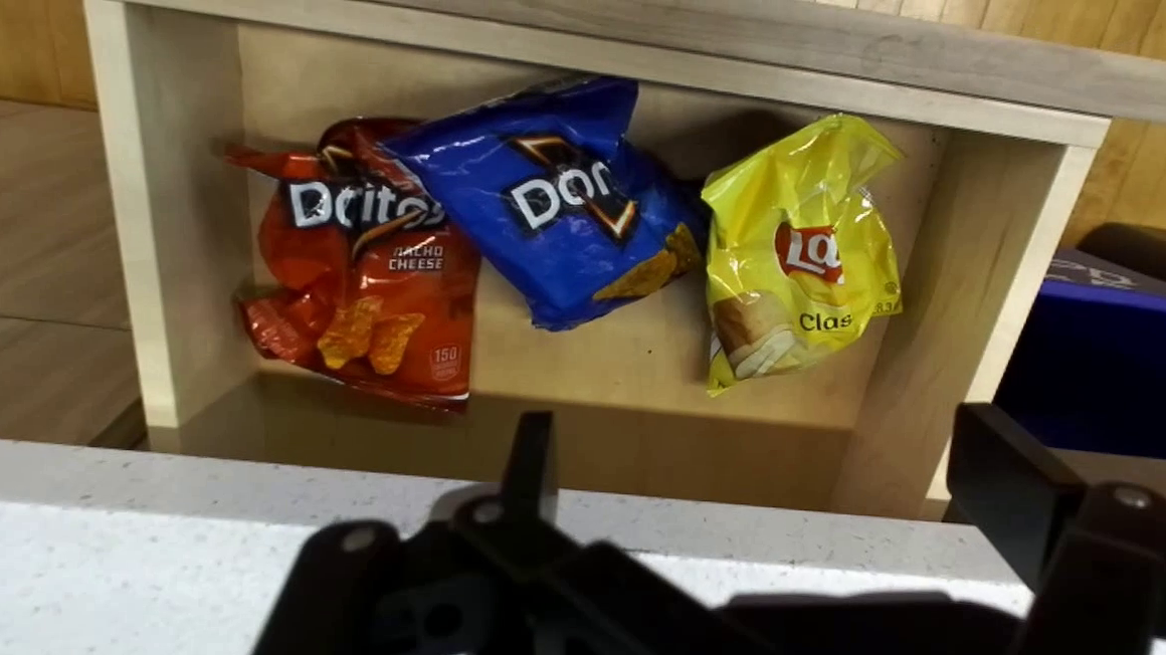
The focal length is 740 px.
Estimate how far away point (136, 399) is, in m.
0.36
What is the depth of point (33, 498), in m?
0.26
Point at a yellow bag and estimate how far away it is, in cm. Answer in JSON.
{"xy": [805, 250], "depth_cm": 33.3}
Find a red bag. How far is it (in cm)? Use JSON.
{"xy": [368, 282], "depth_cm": 34.5}
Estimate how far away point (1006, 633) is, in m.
0.09
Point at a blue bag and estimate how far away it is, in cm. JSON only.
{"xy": [568, 200], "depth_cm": 30.8}
